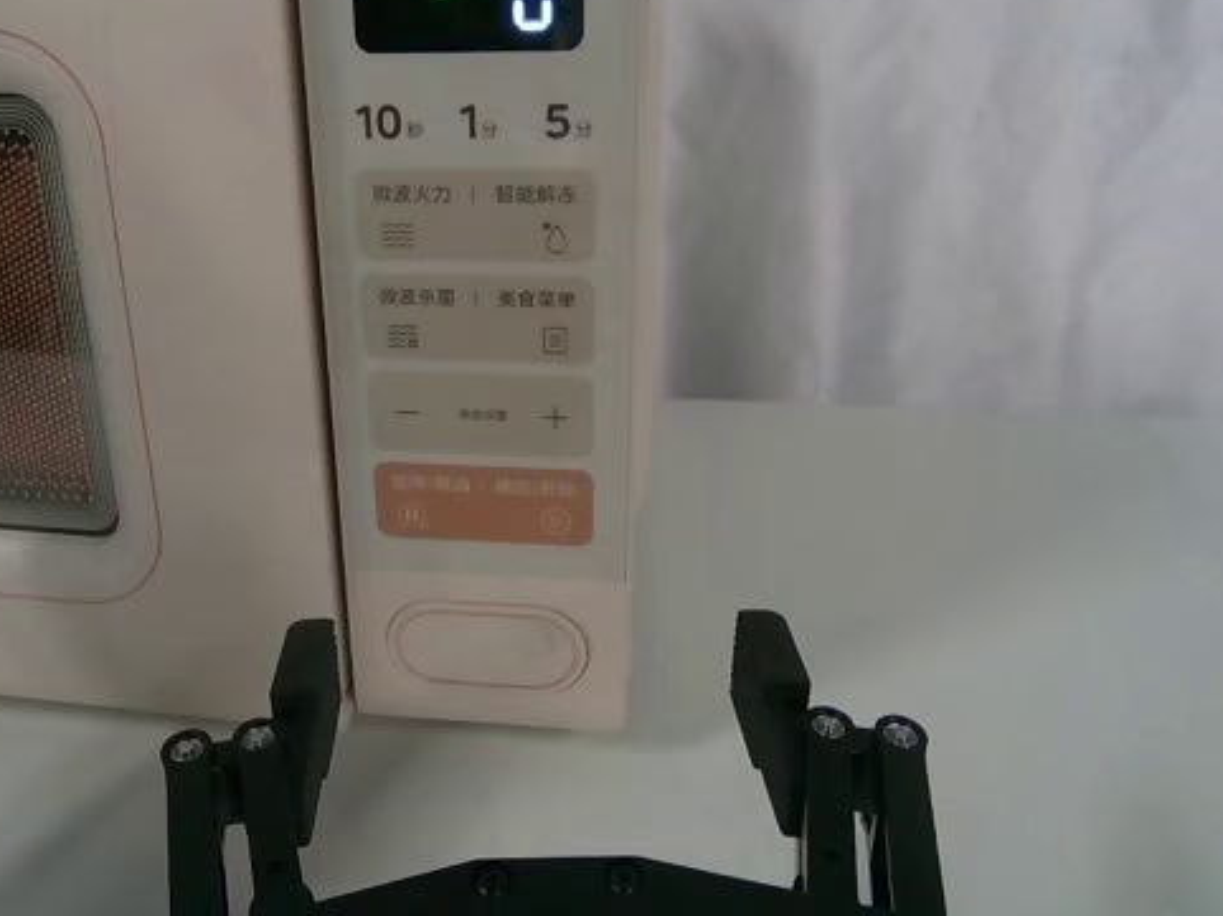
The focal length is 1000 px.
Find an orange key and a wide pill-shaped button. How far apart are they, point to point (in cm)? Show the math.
Orange key: at (485, 506), depth ≈ 26.7 cm
Wide pill-shaped button: at (485, 645), depth ≈ 28.3 cm
Offset across the image ≈ 4.3 cm
Depth offset = 28.3 − 26.7 = 1.6 cm
Distance = √(offset across the image² + depth offset²) = √(4.3² + 1.6²) = 4.6 cm
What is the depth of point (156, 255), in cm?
25.8
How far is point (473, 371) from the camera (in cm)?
25.5
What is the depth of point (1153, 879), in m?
0.258
